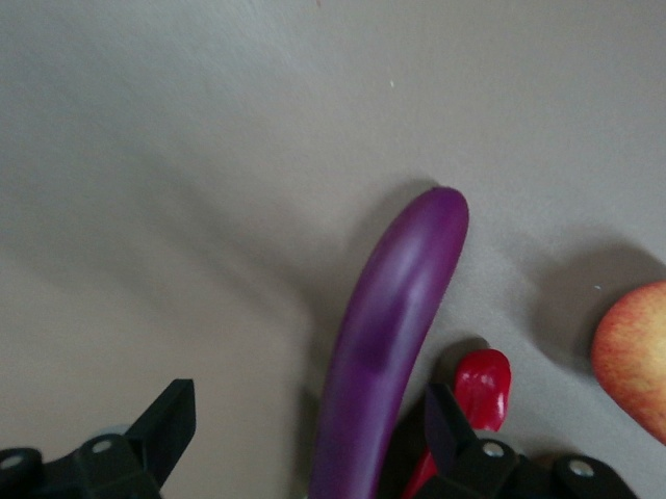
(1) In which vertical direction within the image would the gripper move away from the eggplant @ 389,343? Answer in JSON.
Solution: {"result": "down"}
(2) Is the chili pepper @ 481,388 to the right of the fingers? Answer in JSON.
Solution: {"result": true}
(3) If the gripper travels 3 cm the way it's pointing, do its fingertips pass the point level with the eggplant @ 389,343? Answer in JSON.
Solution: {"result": true}
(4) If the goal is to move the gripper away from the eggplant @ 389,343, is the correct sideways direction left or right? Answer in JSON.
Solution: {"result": "left"}
